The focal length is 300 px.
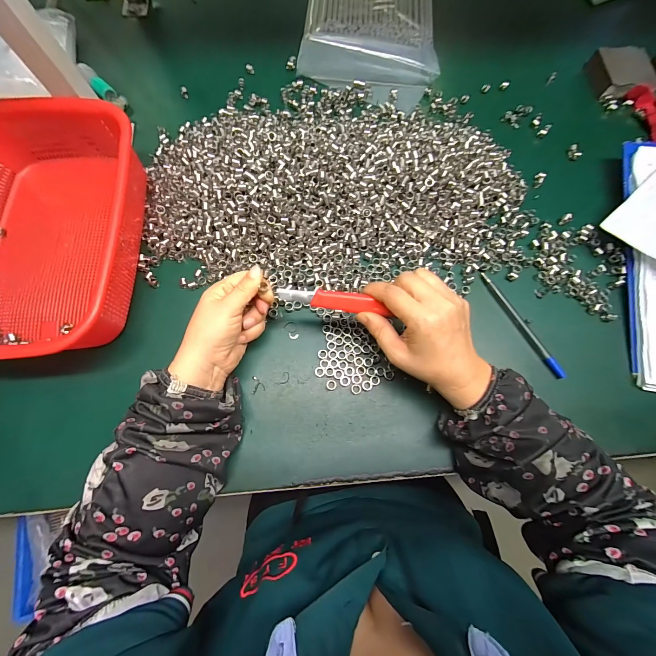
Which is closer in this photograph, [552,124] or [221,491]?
[221,491]

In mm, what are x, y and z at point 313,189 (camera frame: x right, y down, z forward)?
(-17, -163, 349)

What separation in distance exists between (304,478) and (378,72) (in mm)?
577

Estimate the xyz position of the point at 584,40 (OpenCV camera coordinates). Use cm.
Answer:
(53.9, -60.4, 62.2)

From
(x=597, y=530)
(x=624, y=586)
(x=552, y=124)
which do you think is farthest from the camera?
(x=552, y=124)

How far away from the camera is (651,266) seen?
1.099ft

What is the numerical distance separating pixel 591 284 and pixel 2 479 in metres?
0.678

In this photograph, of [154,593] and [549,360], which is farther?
[549,360]

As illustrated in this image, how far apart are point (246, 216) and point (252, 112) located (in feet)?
0.665

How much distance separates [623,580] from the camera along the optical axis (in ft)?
0.656

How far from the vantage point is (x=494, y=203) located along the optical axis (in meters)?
0.385

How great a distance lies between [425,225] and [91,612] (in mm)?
455

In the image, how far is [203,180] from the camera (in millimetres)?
358

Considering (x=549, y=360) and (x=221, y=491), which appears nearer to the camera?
(x=221, y=491)

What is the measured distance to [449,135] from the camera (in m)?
0.395

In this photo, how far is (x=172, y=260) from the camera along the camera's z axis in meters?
0.369

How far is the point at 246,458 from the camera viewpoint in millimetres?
301

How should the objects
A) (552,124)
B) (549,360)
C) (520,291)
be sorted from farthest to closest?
(552,124) > (520,291) > (549,360)

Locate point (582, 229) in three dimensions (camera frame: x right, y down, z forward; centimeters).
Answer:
(32.8, -12.7, 38.1)

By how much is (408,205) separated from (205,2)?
0.556 meters

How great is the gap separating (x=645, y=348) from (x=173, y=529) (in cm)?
50.7

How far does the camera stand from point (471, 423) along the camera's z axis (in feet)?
0.829

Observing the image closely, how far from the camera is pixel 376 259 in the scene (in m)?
0.361
